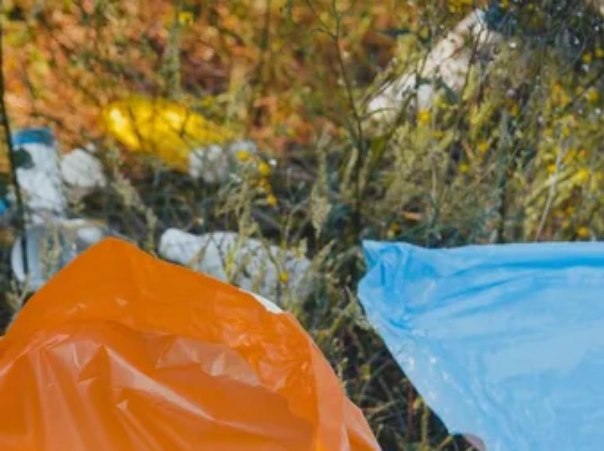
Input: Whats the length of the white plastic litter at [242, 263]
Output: approx. 0.6 feet
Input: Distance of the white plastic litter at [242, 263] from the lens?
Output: approx. 5.3 feet
